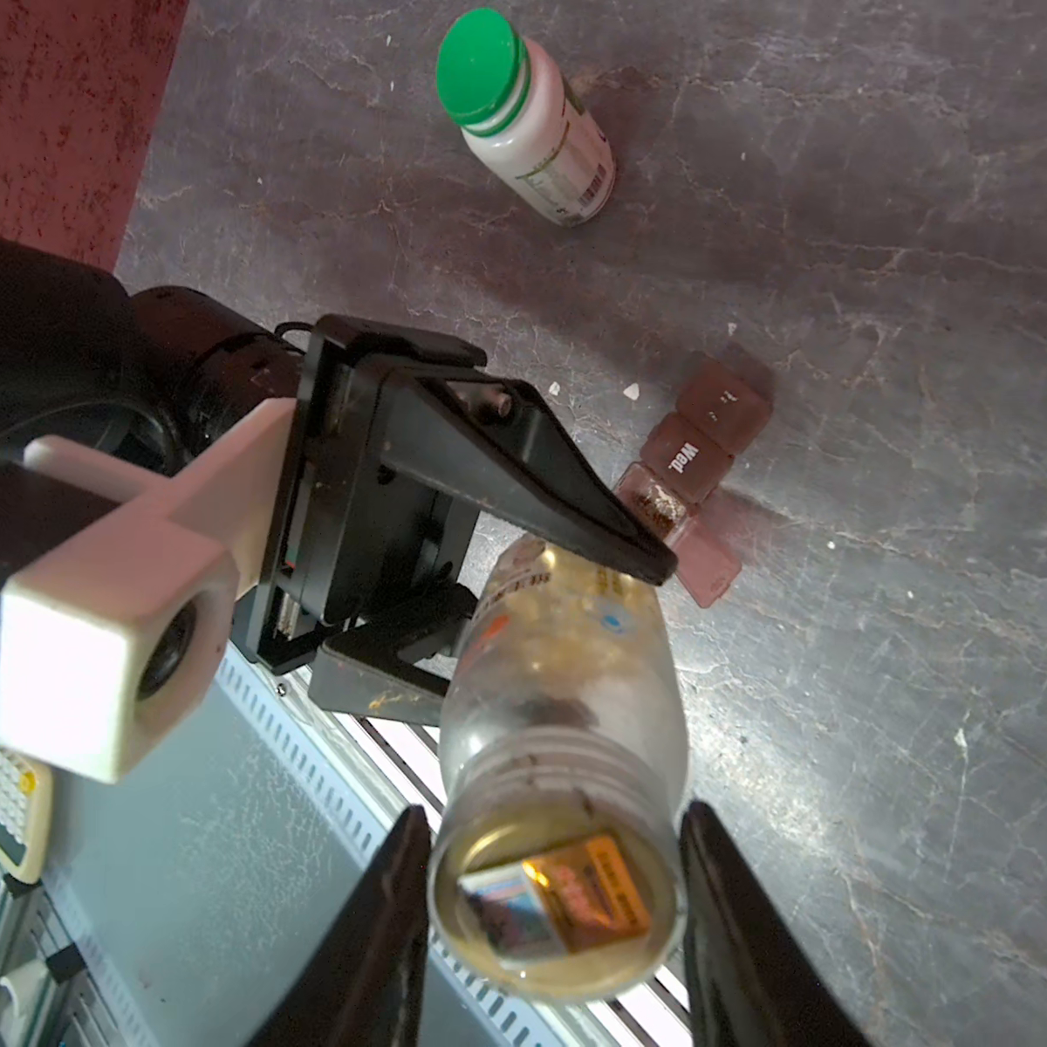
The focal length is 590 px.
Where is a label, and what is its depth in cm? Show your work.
Pixel: (557, 903)
Opposite edges: (483, 926), (633, 880)
Apparent span = √((633 − 483)² + (926 − 880)²) = 157 px
Real span ≈ 2.3 cm
Depth = focal length × real span / apparent span = 590 × 2.3 / 157 = 8.6 cm
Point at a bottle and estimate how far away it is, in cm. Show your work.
Pixel: (533, 136)
Opposite edges: (474, 152), (569, 86)
Apparent span = √((569 − 474)² + (152 − 86)²) = 116 px
Real span ≈ 5.0 cm
Depth = focal length × real span / apparent span = 590 × 5.0 / 116 = 25.4 cm
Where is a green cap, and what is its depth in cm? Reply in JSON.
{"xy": [481, 56], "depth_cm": 24.0}
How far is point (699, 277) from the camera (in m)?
0.310
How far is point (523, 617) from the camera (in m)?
0.125
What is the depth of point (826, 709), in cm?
28.8
